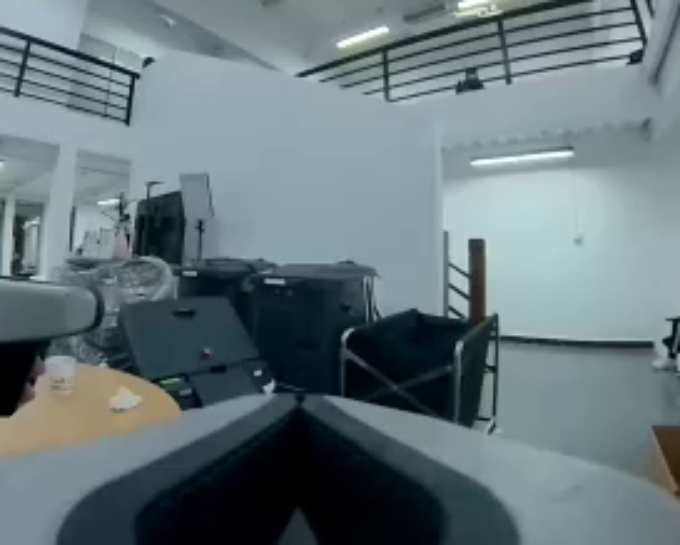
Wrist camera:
Need to know the nearer one: point (579, 200) or point (150, 55).
=> point (579, 200)
Need to know the nearer one: point (262, 28) or point (534, 245).
=> point (534, 245)
Need to know the nearer one: point (494, 304) or point (210, 287).
=> point (210, 287)
Could you estimate how far point (606, 158) is from the camera?
=> roughly 3.86 metres
What is the distance between point (494, 304) and point (210, 287), measured point to point?
=> roughly 3.70 metres
I want to know how far point (150, 55) is from point (606, 158).
=> roughly 6.69 metres
How far is point (262, 28) to point (534, 245)?
=> roughly 5.64 metres
